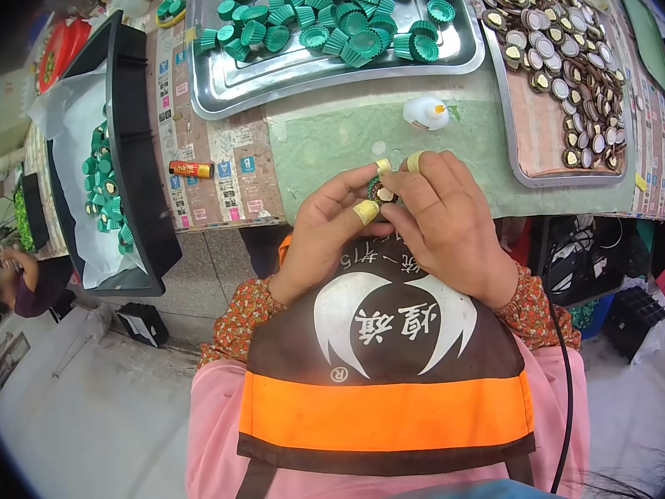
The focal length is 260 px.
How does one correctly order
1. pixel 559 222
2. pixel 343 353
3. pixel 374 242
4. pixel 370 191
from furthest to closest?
pixel 559 222
pixel 374 242
pixel 370 191
pixel 343 353

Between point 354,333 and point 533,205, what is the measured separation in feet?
0.917

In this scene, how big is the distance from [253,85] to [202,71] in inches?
3.29

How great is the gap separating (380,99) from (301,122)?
0.094 metres

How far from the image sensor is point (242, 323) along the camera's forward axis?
299mm

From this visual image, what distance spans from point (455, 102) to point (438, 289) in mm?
207

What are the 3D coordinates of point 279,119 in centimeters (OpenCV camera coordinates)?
(-6.5, -15.4, 27.3)

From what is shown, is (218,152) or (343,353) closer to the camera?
(343,353)

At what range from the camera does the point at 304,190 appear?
302mm

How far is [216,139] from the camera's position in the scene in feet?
0.969

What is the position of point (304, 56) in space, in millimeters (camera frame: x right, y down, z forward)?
(-38, -228, 239)

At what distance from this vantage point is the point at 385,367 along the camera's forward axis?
20.1 centimetres

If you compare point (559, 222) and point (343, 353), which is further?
point (559, 222)

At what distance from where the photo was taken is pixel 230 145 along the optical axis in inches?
11.63

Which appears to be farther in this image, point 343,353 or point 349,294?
point 349,294

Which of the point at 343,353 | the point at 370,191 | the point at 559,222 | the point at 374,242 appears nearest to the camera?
the point at 343,353

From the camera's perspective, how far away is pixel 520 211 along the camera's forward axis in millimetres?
265

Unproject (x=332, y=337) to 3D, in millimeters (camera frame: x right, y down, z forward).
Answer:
(-1, 81, 227)

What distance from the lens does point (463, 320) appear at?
0.196 meters

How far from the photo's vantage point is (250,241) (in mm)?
511

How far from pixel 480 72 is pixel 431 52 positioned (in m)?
0.064

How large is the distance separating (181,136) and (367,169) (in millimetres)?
279

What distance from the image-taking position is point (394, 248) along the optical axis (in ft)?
0.929
